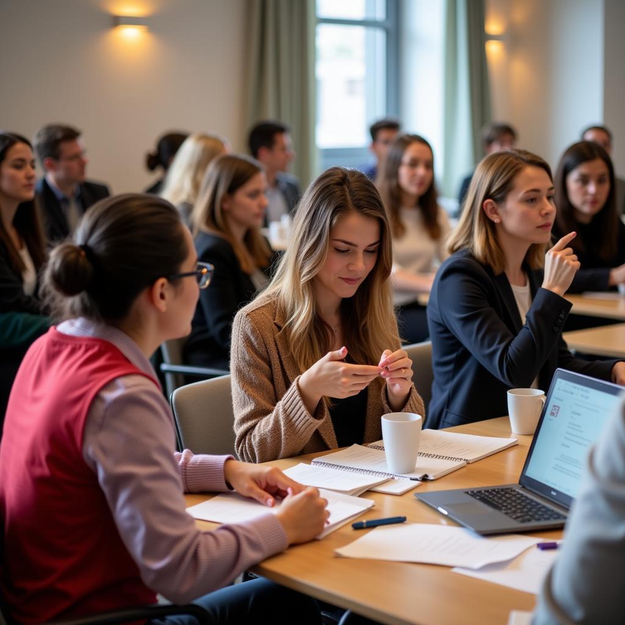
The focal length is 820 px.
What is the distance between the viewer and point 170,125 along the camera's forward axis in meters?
6.33

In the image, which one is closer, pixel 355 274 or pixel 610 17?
pixel 355 274

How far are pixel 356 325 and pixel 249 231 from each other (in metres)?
1.77

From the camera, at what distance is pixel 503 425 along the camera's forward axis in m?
2.07

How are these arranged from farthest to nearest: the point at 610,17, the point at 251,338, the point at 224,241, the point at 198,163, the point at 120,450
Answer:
1. the point at 610,17
2. the point at 198,163
3. the point at 224,241
4. the point at 251,338
5. the point at 120,450

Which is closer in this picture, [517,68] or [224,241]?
[224,241]

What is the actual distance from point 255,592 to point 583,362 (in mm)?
1272

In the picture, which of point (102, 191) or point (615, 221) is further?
point (102, 191)

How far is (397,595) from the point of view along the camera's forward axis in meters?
1.20

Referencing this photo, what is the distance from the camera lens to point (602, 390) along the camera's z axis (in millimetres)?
1431

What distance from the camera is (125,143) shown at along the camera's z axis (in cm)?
613

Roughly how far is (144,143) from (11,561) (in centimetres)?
521

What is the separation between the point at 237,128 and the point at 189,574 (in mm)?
5800

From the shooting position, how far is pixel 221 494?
1.63m

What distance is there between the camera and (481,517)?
1.44 meters

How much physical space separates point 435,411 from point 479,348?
296 millimetres

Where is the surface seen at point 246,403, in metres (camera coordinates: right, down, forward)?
(-0.16, 0.21, 1.92)

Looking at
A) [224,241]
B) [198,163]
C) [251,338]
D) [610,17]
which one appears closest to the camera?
[251,338]

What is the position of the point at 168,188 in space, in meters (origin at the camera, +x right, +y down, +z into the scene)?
(-0.86, -0.74, 4.86)

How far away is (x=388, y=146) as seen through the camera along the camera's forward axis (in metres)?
4.59

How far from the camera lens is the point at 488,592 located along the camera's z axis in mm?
1205

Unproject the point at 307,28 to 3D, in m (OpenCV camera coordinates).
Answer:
(-0.04, -2.34, 6.78)

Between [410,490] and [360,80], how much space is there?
6919 mm
